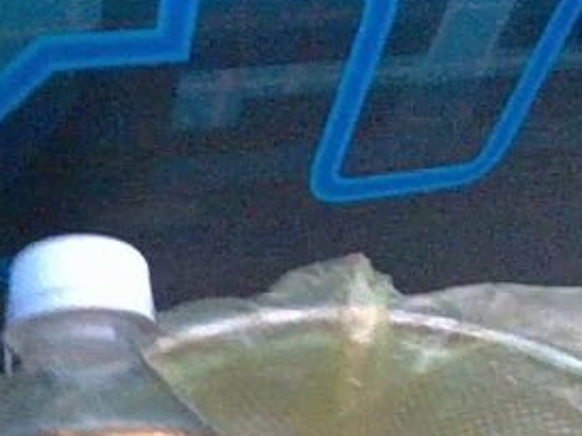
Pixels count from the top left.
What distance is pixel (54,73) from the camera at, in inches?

13.6 in

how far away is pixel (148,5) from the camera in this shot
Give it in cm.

34.4 cm

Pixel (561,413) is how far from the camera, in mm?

256 mm

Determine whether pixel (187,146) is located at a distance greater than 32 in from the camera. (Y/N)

N

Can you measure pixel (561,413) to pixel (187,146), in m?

0.222 m

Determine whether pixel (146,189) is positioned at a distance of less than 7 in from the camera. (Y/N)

N

